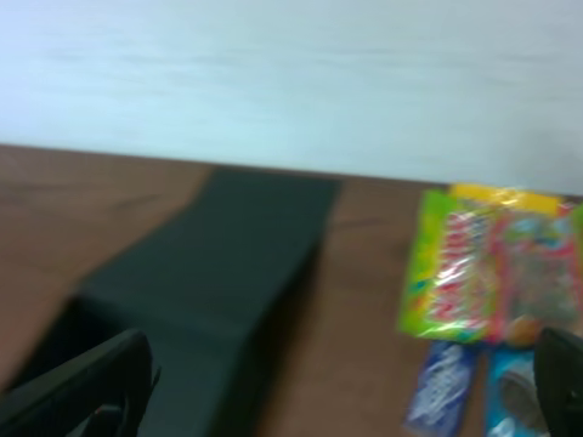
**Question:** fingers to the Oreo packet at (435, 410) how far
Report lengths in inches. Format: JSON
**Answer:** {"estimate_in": 10.5}

